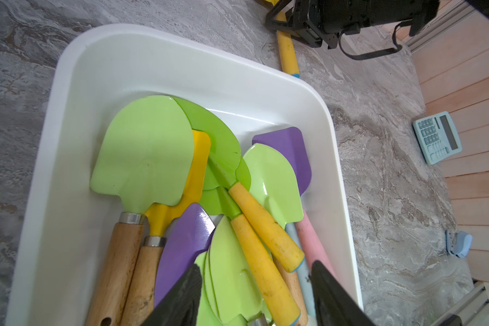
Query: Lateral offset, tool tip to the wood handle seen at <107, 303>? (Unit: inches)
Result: 4.3 in left.
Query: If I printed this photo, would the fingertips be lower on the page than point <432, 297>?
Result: No.
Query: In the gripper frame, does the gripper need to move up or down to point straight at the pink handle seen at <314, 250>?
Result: Down.
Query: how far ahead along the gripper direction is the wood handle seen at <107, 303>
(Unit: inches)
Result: Approx. 0.5 in.
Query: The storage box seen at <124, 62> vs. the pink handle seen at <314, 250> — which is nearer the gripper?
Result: The pink handle.
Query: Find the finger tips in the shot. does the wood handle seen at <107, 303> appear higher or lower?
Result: Lower.
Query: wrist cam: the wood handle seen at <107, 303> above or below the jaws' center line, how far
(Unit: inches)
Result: 2.2 in down.
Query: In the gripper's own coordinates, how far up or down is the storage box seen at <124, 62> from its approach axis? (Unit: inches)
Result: 3.6 in up.
